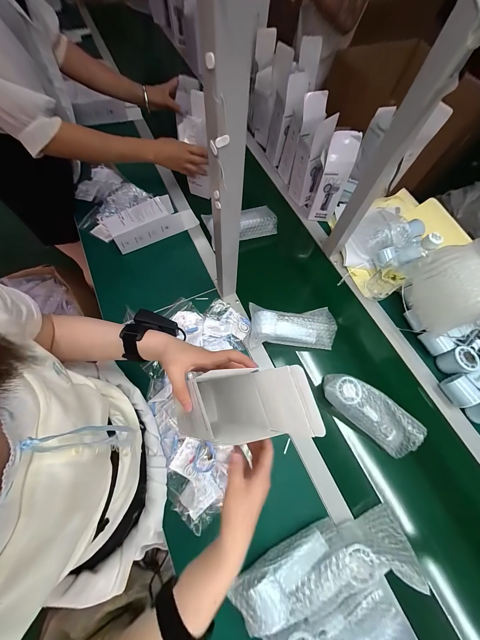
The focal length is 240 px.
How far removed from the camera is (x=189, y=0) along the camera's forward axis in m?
0.96

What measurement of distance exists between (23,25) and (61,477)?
2.657ft

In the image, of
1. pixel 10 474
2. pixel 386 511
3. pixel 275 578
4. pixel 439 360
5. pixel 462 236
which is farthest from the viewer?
pixel 462 236

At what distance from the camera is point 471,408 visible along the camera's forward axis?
0.52 metres

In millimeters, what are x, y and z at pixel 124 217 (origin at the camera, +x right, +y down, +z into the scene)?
(-312, -277, 641)

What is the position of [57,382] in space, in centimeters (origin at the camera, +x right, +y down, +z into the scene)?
(-17.8, 6.1, 23.2)

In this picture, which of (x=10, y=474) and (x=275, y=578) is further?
(x=275, y=578)

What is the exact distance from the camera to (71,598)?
0.32 m

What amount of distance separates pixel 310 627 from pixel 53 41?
1.32m

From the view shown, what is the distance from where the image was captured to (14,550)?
0.16 metres

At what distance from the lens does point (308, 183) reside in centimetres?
70.9

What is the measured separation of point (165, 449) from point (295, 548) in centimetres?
29.0

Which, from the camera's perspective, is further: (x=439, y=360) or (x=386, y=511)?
(x=439, y=360)

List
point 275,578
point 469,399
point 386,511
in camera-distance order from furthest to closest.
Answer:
1. point 469,399
2. point 386,511
3. point 275,578

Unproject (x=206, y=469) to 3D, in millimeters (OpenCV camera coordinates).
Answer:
(-66, 297, 471)

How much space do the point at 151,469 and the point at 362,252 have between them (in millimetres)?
738

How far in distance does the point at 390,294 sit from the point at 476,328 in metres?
0.22

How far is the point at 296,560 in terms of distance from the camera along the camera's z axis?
398mm

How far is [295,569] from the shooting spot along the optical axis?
0.39m

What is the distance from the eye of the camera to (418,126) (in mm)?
397

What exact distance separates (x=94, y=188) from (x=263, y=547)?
1.03m

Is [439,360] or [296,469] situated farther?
[439,360]

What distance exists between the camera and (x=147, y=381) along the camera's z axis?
559mm
